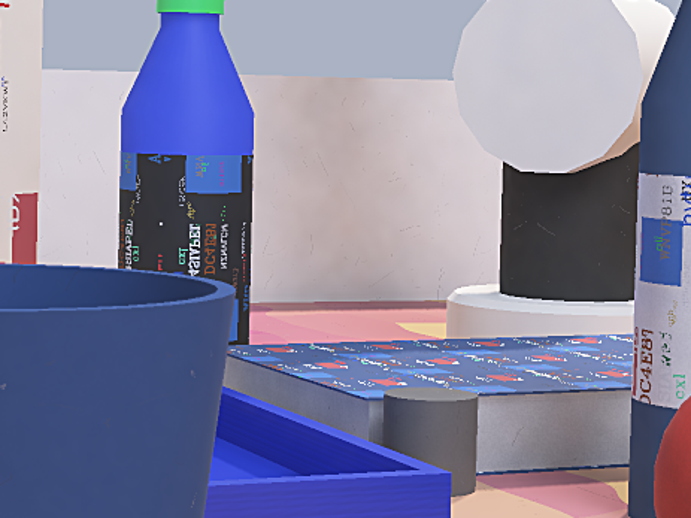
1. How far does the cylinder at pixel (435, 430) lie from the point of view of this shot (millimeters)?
Approximately 740 mm.
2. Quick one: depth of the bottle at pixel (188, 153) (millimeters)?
Approximately 915 mm.
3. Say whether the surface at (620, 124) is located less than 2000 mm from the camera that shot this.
Yes.
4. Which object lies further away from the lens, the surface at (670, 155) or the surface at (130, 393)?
The surface at (670, 155).
